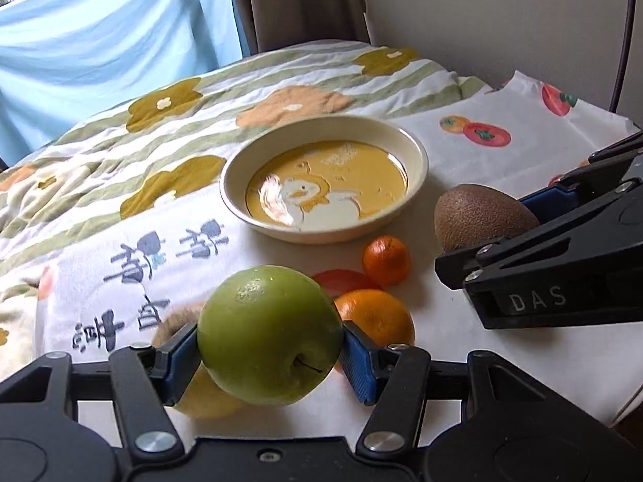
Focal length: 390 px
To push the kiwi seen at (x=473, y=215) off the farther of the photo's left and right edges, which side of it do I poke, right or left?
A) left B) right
B
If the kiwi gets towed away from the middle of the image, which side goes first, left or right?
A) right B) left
A
